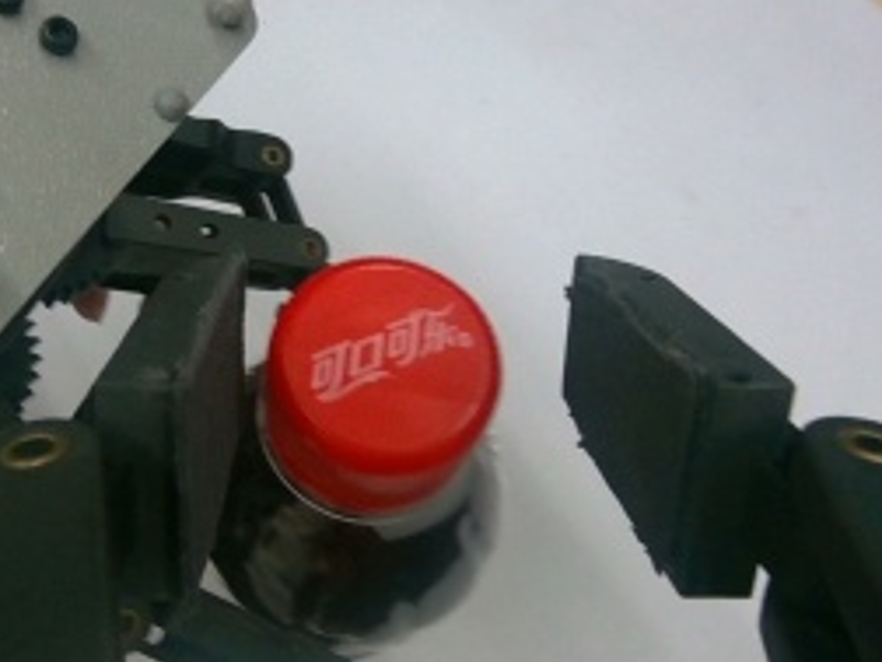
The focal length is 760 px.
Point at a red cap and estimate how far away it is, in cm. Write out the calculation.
Location: (383, 376)
Endpoints: (268, 363), (492, 419)
Size in the image = √((492 - 268)² + (419 - 363)²) = 231 px
Actual size ≈ 2.7 cm
Depth = focal length × actual size / size in the image = 760 × 2.7 / 231 = 8.9 cm
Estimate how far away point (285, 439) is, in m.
0.094
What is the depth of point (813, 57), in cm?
39.0
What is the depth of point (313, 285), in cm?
9.0
